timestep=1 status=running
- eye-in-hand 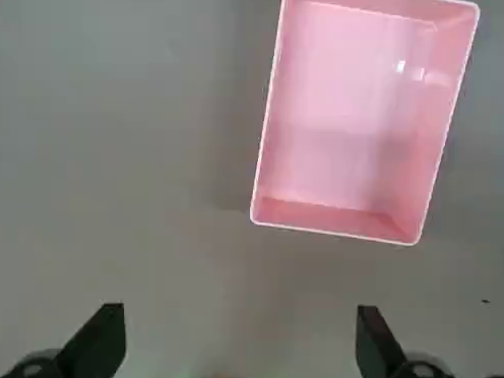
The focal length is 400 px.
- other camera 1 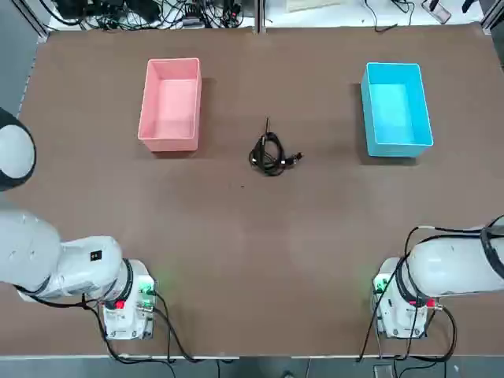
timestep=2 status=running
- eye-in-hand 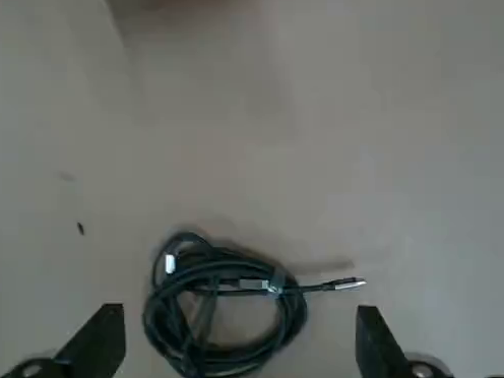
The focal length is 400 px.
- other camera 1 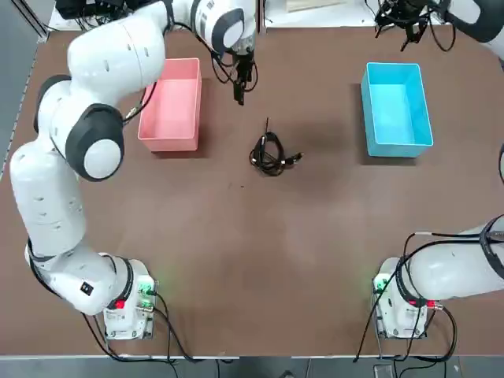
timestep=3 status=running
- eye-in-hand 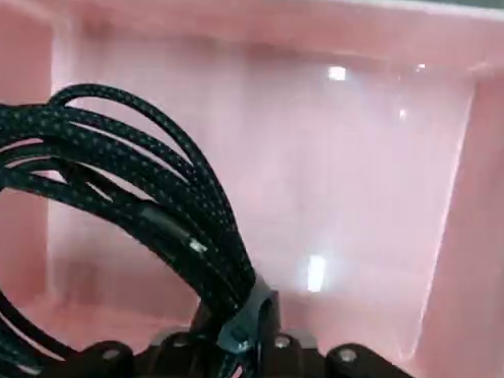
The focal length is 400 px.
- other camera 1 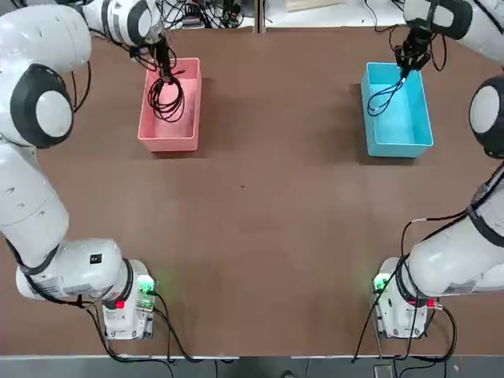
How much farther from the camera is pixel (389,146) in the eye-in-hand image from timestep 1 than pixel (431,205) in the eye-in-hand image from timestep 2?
26.6 centimetres
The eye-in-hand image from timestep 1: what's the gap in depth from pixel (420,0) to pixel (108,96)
~12.7 centimetres
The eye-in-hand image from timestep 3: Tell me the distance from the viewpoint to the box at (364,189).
~27.7 centimetres
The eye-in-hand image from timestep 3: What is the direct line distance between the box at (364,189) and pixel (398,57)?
~9.1 centimetres
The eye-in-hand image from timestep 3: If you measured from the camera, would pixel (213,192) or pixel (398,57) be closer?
Pixel (213,192)
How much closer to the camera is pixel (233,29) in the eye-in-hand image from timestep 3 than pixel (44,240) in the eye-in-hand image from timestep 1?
42.8 centimetres
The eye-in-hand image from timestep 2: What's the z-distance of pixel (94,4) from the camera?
~34.5 centimetres
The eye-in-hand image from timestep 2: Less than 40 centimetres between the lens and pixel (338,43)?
Yes
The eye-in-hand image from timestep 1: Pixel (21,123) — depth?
~61.8 centimetres
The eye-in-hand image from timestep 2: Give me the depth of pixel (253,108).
~34.7 centimetres
